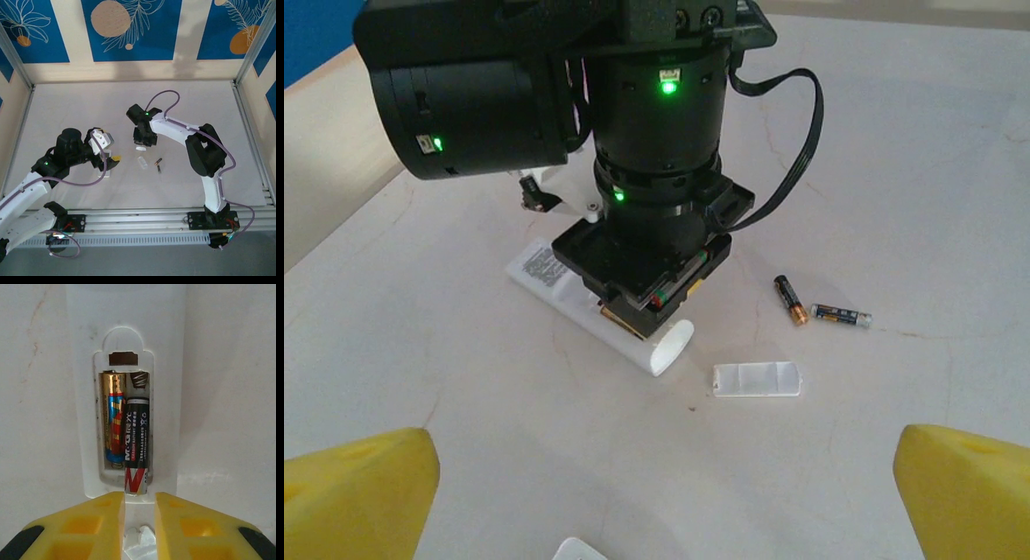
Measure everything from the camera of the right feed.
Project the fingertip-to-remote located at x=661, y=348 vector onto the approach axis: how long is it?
20.9 centimetres.
